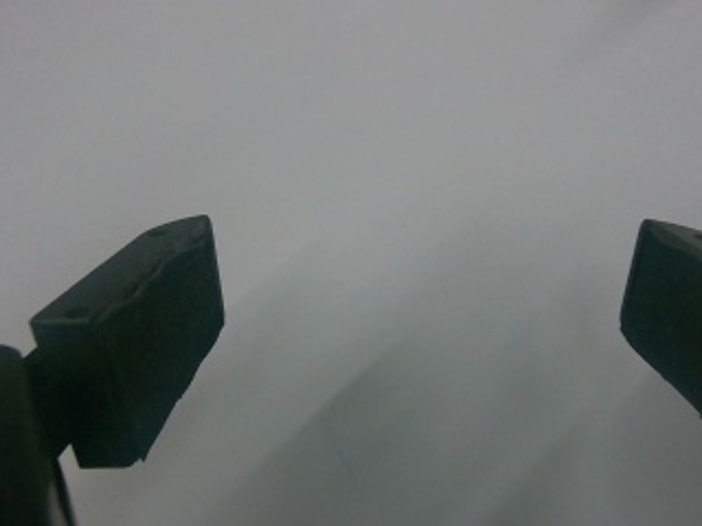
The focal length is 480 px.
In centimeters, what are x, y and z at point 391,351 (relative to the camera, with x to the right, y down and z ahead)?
(1.2, 2.6, 13.7)

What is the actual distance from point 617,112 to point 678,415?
0.315 feet

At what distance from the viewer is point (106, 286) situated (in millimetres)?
74

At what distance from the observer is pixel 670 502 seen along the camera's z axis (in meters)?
0.105

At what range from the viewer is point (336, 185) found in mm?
165

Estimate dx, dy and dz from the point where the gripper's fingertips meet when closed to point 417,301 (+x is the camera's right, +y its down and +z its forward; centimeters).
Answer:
(0.1, 0.5, 3.0)

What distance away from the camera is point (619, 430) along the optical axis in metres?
0.114

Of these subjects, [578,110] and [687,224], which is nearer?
[687,224]

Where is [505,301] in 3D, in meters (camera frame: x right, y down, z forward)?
(0.045, 0.011, 0.135)

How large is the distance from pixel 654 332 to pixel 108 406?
0.093 meters

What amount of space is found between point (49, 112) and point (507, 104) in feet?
0.627

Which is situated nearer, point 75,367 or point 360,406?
point 75,367

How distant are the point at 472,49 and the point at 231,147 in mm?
101

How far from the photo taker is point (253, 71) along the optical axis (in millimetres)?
203

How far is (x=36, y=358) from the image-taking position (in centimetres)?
6.8

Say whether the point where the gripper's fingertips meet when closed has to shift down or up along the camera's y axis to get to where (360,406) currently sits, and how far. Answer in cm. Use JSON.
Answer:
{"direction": "down", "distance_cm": 3.3}

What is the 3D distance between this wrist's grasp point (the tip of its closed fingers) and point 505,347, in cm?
3.5

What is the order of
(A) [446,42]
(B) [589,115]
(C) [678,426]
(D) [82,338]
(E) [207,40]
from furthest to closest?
(E) [207,40], (A) [446,42], (B) [589,115], (C) [678,426], (D) [82,338]

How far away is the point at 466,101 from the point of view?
0.553 feet

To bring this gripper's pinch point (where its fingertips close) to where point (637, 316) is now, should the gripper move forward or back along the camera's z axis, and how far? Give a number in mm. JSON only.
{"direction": "back", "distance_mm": 22}

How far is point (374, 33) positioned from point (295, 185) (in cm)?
8.2

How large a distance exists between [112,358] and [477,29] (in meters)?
0.184

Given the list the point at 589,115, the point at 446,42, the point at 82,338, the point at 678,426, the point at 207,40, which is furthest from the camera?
the point at 207,40

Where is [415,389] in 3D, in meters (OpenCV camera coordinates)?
(0.018, 0.035, 0.131)

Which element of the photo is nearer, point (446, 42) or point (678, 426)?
point (678, 426)

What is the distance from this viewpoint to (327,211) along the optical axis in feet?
0.530

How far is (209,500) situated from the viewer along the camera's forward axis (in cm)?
13.0
